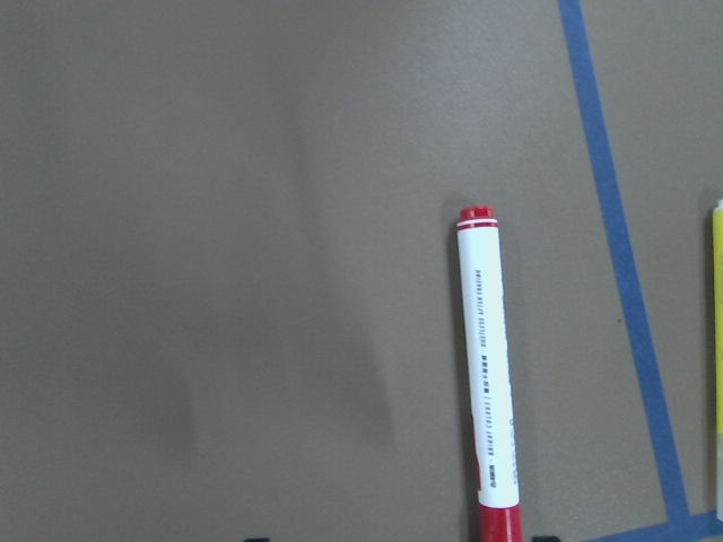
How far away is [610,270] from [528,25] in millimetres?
105

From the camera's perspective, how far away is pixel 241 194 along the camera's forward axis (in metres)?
0.20

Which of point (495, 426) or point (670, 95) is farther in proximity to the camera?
point (670, 95)

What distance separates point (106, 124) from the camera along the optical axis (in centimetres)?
19.7

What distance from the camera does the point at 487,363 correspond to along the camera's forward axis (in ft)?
0.61

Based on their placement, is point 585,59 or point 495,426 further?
point 585,59

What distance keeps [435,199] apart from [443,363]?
6.4 centimetres

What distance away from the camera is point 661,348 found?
20.8 cm

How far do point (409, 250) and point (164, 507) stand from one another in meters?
0.13

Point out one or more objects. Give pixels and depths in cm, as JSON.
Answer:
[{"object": "red pen", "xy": [489, 372], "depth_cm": 18.7}]

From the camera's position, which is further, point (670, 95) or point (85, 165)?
point (670, 95)

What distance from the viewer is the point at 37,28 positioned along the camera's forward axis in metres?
0.20

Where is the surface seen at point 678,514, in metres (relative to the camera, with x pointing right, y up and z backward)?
(0.124, -0.094, -0.203)

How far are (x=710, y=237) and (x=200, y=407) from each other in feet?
0.70

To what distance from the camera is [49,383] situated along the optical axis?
0.19 m

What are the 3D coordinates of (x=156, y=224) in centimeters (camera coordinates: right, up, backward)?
(-7.7, 1.8, -19.6)

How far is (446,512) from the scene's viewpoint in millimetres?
196

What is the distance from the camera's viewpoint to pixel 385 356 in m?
0.20
